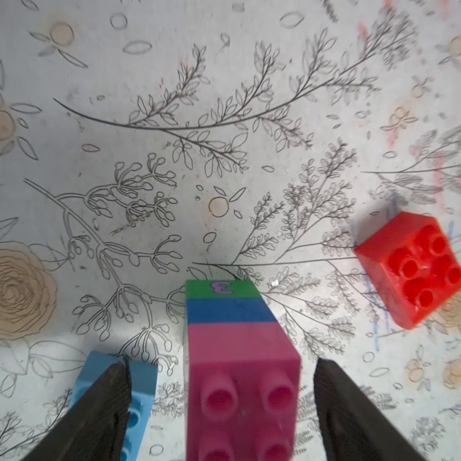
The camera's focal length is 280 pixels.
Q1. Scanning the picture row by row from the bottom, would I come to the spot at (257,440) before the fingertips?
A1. Yes.

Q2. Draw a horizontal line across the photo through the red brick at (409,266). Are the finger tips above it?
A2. No.

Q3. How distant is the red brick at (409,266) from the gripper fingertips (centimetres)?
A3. 9.3 cm.

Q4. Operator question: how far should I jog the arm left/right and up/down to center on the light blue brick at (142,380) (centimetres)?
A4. 3.2 cm left; 2.7 cm down.

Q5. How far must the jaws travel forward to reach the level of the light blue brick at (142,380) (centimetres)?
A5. 1.6 cm.

